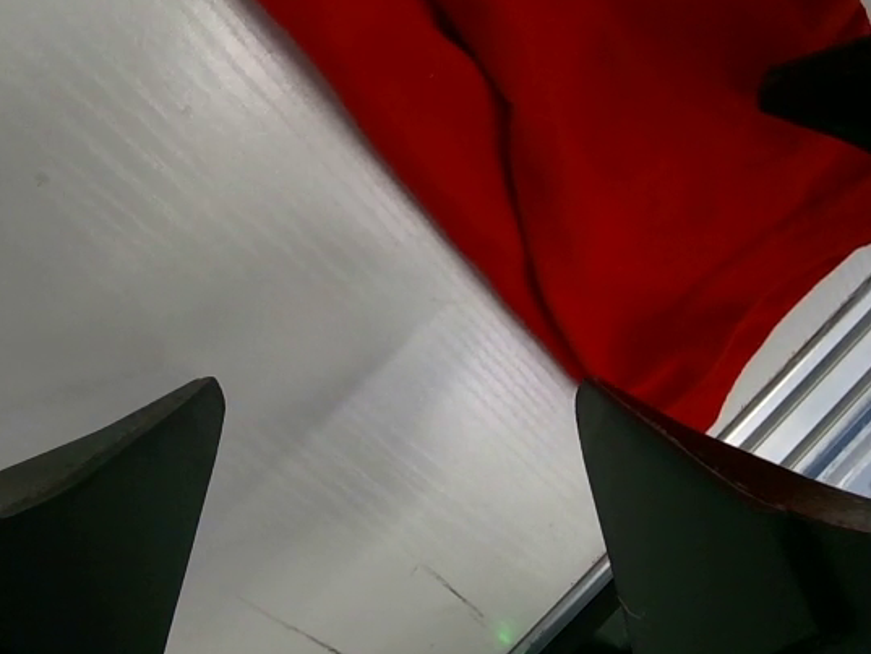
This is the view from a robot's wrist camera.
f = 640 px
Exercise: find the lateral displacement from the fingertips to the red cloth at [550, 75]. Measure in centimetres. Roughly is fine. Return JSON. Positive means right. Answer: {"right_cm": 4}
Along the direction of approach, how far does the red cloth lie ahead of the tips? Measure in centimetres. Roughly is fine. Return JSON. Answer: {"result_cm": 7}
